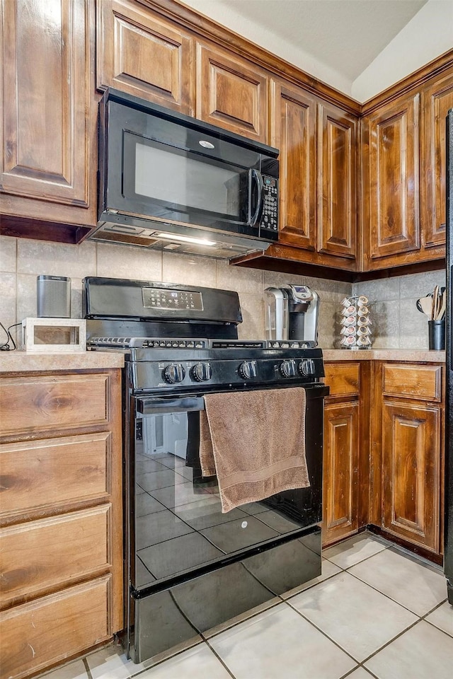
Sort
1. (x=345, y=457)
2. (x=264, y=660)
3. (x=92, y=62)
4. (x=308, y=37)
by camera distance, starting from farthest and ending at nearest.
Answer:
(x=308, y=37) > (x=345, y=457) > (x=92, y=62) > (x=264, y=660)

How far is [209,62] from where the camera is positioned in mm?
1691

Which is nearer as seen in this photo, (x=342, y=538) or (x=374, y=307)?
(x=342, y=538)

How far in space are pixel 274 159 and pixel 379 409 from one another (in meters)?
1.31

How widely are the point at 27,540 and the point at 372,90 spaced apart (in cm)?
290

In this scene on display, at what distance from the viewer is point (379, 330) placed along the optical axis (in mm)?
2457

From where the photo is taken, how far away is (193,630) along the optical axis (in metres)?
1.26

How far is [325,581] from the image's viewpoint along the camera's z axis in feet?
5.23

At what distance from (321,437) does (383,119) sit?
70.1 inches

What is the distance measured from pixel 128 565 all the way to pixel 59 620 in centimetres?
22

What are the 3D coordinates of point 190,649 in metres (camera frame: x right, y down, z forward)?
(-0.12, 0.99, 1.24)

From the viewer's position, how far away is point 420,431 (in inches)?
68.4

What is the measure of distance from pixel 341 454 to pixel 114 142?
164 cm

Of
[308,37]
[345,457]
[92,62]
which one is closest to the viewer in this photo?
[92,62]

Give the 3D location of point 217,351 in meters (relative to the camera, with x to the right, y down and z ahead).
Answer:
(-0.03, 0.04, 1.30)

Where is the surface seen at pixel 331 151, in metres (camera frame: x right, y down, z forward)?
(0.58, -1.03, 2.13)

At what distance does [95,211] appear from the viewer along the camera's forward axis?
4.85 feet

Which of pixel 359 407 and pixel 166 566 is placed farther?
pixel 359 407

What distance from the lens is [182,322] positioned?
1.82 metres

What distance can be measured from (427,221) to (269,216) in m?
0.83

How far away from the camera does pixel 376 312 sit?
248cm

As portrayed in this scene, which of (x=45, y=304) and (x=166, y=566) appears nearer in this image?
(x=166, y=566)

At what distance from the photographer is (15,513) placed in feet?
3.45
